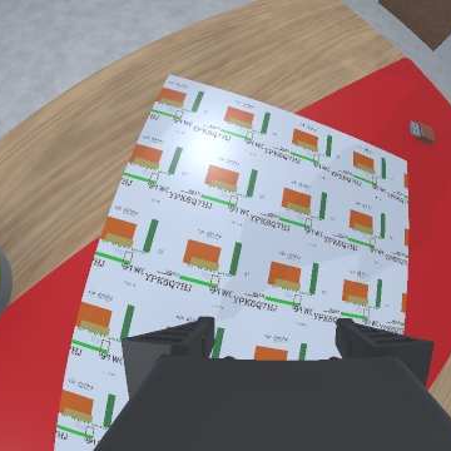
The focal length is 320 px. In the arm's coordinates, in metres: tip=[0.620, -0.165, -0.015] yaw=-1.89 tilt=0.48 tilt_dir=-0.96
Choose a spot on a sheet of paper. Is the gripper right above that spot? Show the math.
Sheet of paper: at (236, 244)
Going straight down, the gripper lands at: (261, 332)
Gap right in the picture ≈ -0.017 m
Gap up in the picture ≈ 0.051 m
Picture right, in the arm's axes = (cos(yaw), sin(yaw)) = (cos(-1.89), sin(-1.89)) = (-0.314, -0.949)
Picture up, in the arm's axes = (-sin(yaw), cos(yaw)) = (0.949, -0.314)
Move = gap right × picture right + gap up × picture up = -0.017 × (-0.314, -0.949) + 0.051 × (0.949, -0.314) = (0.054, 0.000) m
New position = tip + move = (0.620, -0.165) + (0.054, 0.000) = (0.674, -0.165) m
Length of the move = √(0.054² + 0.000²) = 0.054 m
Lined up (within 0.02 m)? 0.054 ≥ 0.02, so no
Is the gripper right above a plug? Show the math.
Plug: at (422, 133)
Going straight down, the gripper lands at: (261, 332)
Gap right in the picture ≈ 0.153 m
Gap up in the picture ≈ 0.173 m
Picture right, in the arm's axes = (cos(yaw), sin(yaw)) = (cos(-1.89), sin(-1.89)) = (-0.314, -0.949)
Picture up, in the arm's axes = (-sin(yaw), cos(yaw)) = (0.949, -0.314)
Move = gap right × picture right + gap up × picture up = 0.153 × (-0.314, -0.949) + 0.173 × (0.949, -0.314) = (0.116, -0.200) m
New position = tip + move = (0.620, -0.165) + (0.116, -0.200) = (0.736, -0.365) m
Length of the move = √(0.116² + (-0.200)²) = 0.231 m
Lined up (within 0.02 m)? 0.231 ≥ 0.02, so no
